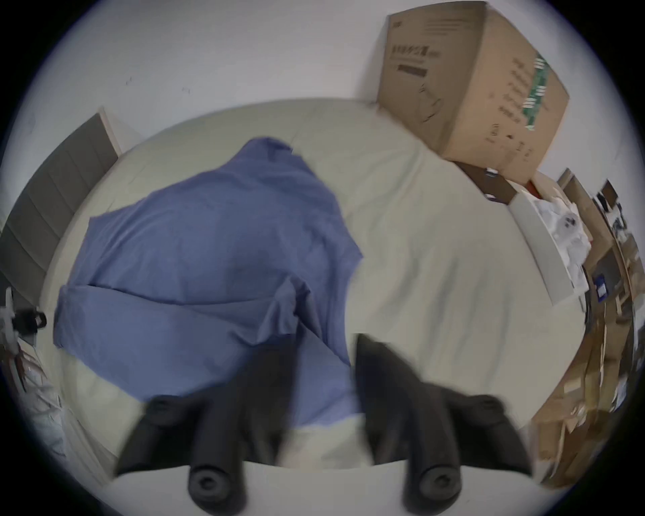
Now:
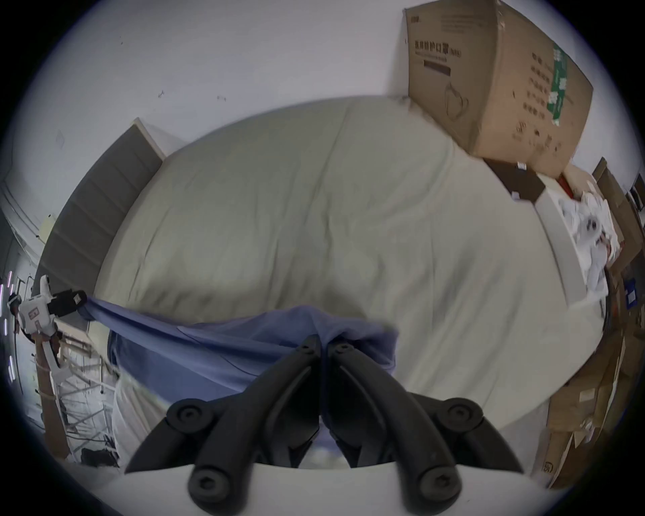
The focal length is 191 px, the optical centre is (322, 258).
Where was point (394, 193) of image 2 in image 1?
[362, 186]
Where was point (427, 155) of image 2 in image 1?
[397, 153]
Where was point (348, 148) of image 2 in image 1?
[310, 141]
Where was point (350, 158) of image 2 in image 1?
[312, 150]
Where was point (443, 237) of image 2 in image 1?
[422, 235]
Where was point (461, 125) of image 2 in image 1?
[432, 127]
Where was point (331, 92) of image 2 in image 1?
[297, 93]
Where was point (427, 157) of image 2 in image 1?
[397, 154]
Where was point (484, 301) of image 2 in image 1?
[475, 306]
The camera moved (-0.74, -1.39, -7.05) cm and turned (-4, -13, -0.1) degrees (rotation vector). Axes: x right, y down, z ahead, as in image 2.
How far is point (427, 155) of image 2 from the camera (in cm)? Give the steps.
In image 1: (397, 153)
Lens distortion: too large to triangulate
Depth ≈ 38.9 cm
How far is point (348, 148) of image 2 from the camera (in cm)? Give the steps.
In image 1: (310, 141)
Lens distortion: too large to triangulate
Depth ≈ 43.8 cm
